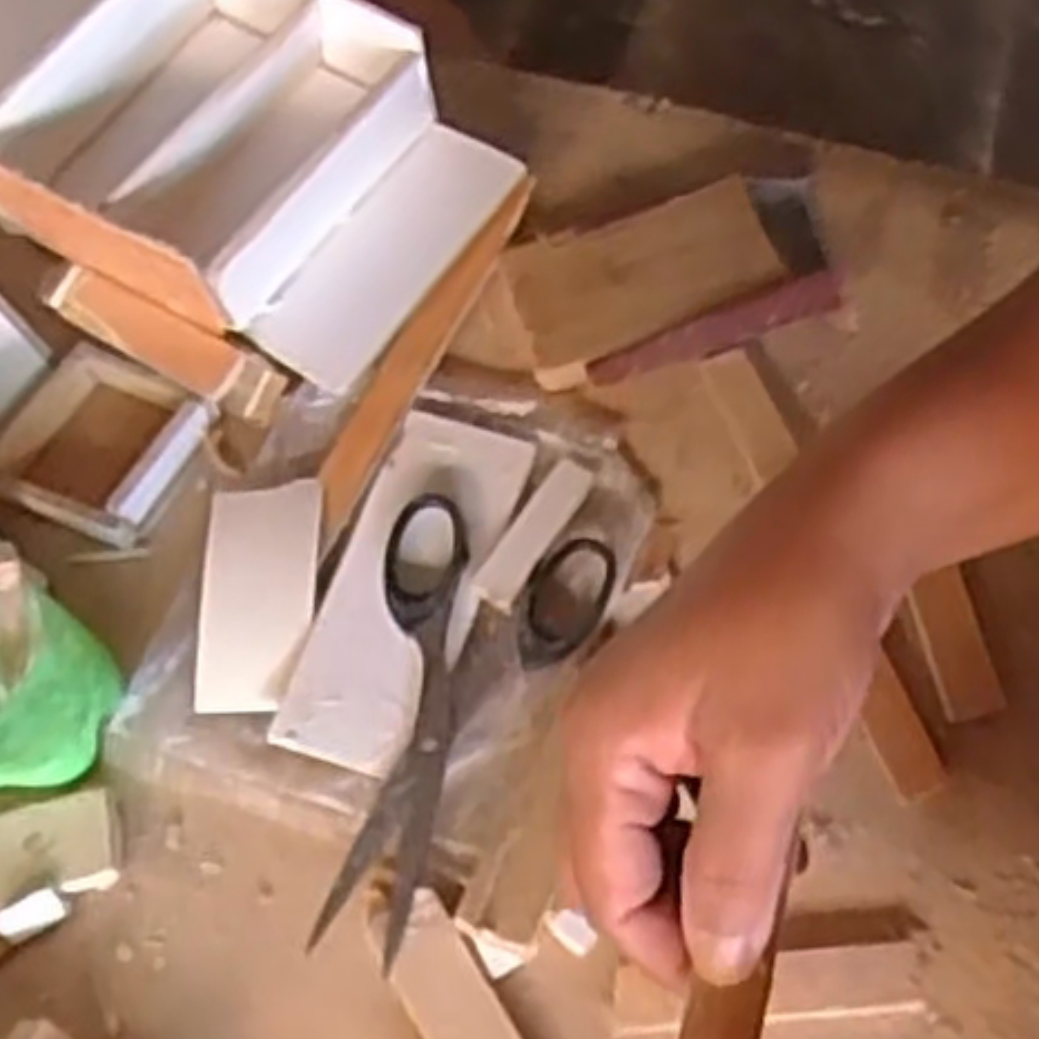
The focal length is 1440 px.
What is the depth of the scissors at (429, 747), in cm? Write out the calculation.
Edges: (442, 494), (311, 949)
Physical span parallel to the image plane ≈ 15.9 cm
Span in the image = √((442 − 311)² + (949 − 494)²) = 473 px
Distance = focal length × physical span ÷ span in the image = 1440 × 15.9 ÷ 473 = 48.4 cm
